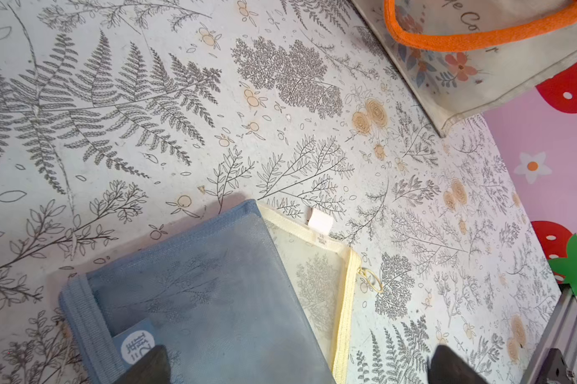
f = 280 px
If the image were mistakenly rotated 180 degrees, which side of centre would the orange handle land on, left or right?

Left.

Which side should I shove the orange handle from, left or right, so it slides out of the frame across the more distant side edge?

Right.

